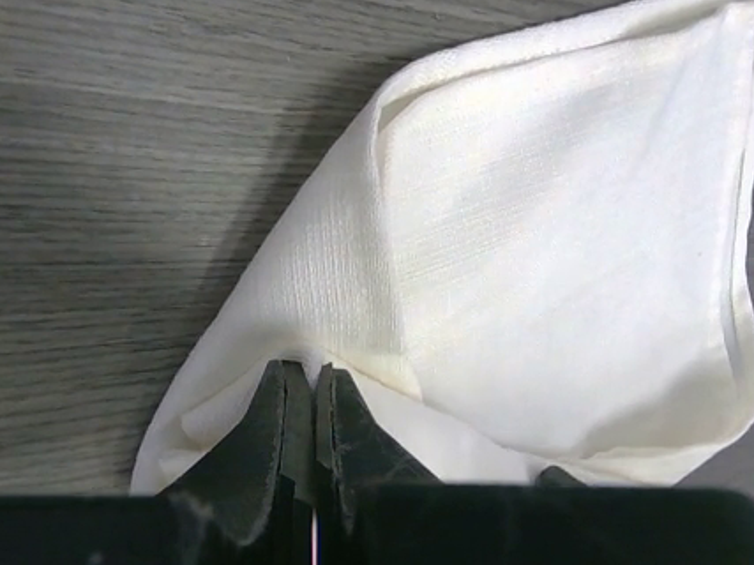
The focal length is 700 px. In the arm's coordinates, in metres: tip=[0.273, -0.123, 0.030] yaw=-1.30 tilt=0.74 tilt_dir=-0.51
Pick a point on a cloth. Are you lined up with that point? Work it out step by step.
Cloth: at (511, 249)
Where the gripper would land if lowered vertically: (284, 358)
Error right in the picture ≈ 0.078 m
Error up in the picture ≈ 0.011 m
Picture right, in the arm's axes = (cos(yaw), sin(yaw)) = (cos(-1.30), sin(-1.30)) = (0.267, -0.964)
Picture up, in the arm's axes = (-sin(yaw), cos(yaw)) = (0.964, 0.267)
Move = error right * picture right + error up * picture up = 0.078 * (0.267, -0.964) + 0.011 * (0.964, 0.267) = (0.031, -0.072) m
Goal = tip + move = (0.273, -0.123) + (0.031, -0.072) = (0.304, -0.195) m
Distance to move = sqrt(0.031^2 + (-0.072)^2) = 0.078 m
Lined up (within 0.02 m)? 0.078 >= 0.02, so no
